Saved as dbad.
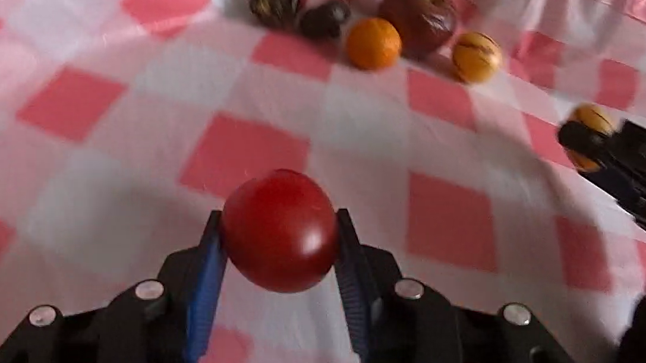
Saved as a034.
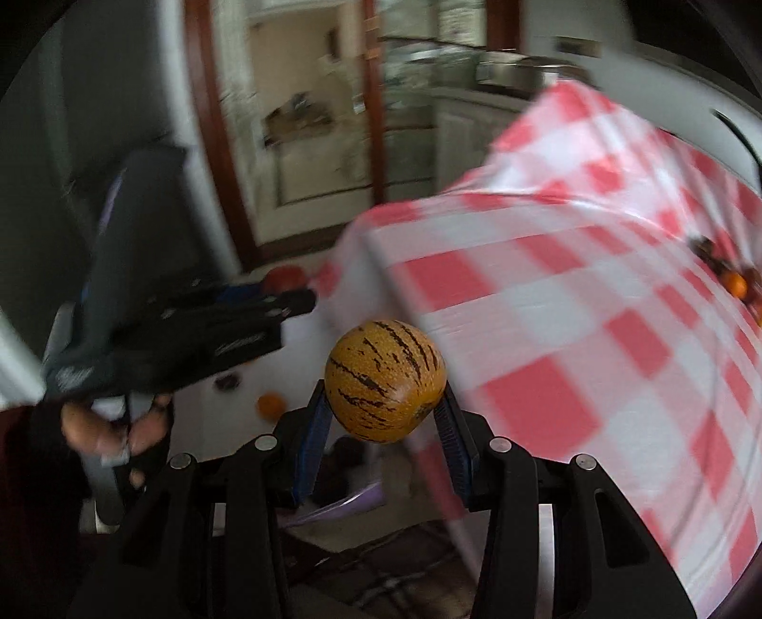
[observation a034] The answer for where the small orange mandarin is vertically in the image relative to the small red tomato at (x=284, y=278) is down.
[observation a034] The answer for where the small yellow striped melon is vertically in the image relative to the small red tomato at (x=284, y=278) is down.
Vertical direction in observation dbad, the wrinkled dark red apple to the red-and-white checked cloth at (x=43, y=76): down.
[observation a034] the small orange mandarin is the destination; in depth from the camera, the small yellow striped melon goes farther
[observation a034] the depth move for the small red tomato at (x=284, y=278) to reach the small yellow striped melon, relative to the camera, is closer
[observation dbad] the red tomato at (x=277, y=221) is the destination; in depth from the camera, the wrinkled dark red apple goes closer
